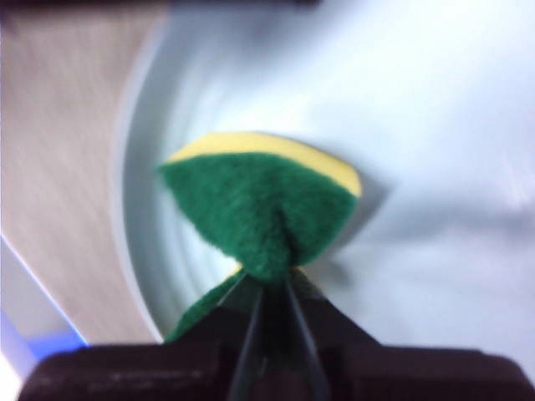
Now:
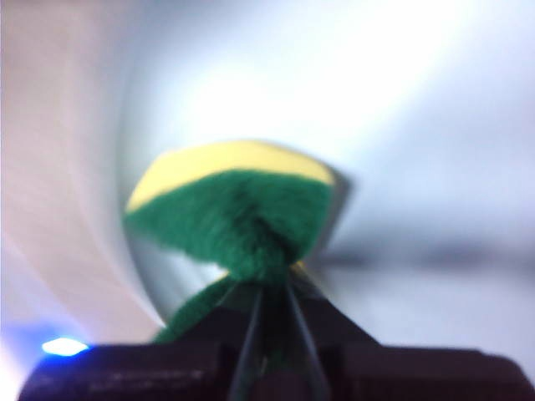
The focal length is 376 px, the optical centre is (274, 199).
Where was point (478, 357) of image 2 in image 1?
on the gripper
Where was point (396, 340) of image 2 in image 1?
hidden
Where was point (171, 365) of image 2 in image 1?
on the gripper
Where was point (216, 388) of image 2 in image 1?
on the gripper
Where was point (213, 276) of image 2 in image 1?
hidden
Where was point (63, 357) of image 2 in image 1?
on the gripper
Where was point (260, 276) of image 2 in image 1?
on the gripper
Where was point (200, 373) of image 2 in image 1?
on the gripper
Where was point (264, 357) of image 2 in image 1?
on the gripper
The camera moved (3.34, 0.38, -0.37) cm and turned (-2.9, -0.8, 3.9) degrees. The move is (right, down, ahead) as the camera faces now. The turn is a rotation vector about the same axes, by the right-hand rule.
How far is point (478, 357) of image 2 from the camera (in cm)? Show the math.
Match in image 1: it moves with the camera, so can't triangulate
Depth by eye ≈ 5.7 cm
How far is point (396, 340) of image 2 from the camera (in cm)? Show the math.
Match in image 1: hidden, so can't triangulate
Depth by eye ≈ 19.0 cm
